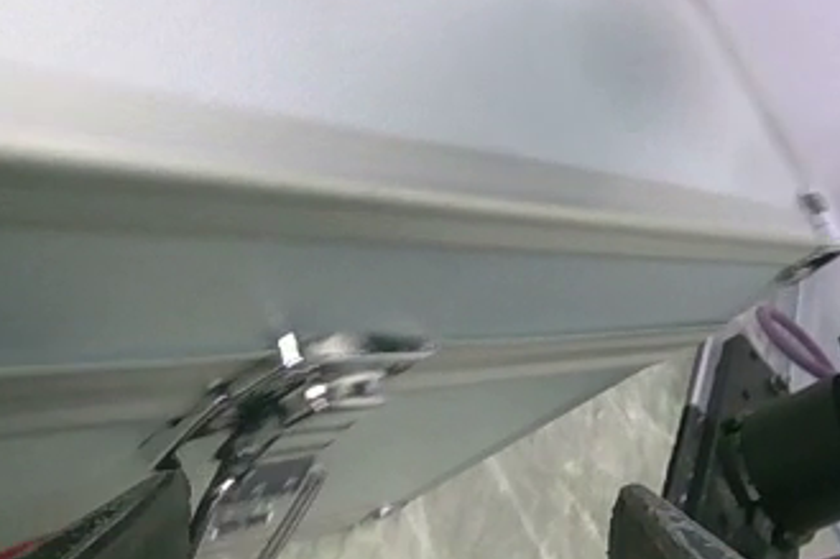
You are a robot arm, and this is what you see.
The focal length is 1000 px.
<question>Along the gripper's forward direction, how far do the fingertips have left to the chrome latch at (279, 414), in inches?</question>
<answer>0.3 in</answer>
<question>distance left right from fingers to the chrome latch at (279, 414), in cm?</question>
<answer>1.7 cm left</answer>
